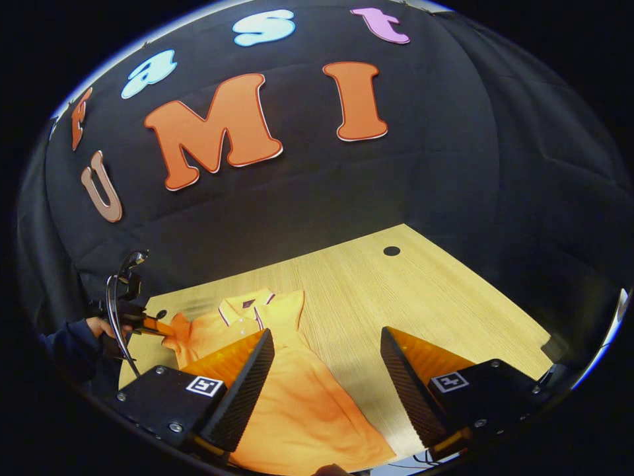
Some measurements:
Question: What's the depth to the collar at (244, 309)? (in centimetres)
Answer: Roughly 51.2 cm.

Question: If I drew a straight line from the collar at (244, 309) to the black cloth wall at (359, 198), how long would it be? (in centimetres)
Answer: I'd say 50.3 cm.

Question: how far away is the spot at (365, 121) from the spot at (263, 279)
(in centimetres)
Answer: Roughly 61.7 cm in a straight line.

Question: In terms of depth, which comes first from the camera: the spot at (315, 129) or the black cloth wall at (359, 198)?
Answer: The spot at (315, 129) sits closer.

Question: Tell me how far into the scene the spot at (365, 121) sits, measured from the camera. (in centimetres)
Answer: Its depth is about 50.3 cm.

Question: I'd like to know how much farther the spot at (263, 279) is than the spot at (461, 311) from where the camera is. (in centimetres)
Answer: The spot at (263, 279) is farther by 29.5 cm.

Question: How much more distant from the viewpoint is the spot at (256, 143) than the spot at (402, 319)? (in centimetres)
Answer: 10.2 cm behind.

